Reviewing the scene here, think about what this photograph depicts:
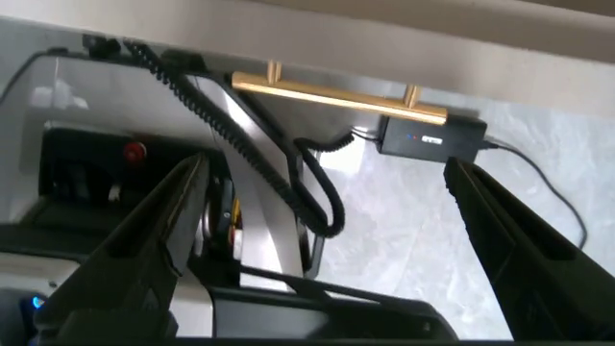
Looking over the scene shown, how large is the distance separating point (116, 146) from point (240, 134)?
19.2 cm

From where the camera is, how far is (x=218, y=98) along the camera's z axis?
39.3 cm

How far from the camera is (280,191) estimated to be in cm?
44.6

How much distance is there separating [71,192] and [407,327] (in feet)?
1.696

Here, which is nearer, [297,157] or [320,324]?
[320,324]

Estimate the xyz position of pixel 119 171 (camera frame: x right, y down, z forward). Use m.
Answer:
(-0.278, 0.000, 0.463)

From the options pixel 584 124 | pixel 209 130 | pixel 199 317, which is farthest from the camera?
pixel 584 124

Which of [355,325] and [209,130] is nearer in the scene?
[355,325]

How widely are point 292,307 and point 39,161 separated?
0.451 m

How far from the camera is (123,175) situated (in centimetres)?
46.6

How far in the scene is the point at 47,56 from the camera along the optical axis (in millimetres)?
383

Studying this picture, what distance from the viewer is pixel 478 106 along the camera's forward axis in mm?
692

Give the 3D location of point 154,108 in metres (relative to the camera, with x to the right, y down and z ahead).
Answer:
(-0.201, -0.084, 0.413)

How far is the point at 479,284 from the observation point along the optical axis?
922 millimetres

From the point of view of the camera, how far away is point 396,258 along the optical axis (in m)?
0.888

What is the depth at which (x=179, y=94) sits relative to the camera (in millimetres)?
378

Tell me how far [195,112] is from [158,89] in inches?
2.44

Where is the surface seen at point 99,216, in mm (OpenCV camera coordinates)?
(-244, 53, 366)

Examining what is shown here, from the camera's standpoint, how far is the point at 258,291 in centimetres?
27.9

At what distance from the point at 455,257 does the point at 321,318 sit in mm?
724

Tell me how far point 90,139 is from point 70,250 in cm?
21.3

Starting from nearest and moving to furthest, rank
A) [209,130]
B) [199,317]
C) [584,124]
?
[199,317] → [209,130] → [584,124]

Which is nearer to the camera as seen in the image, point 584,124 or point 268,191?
point 268,191
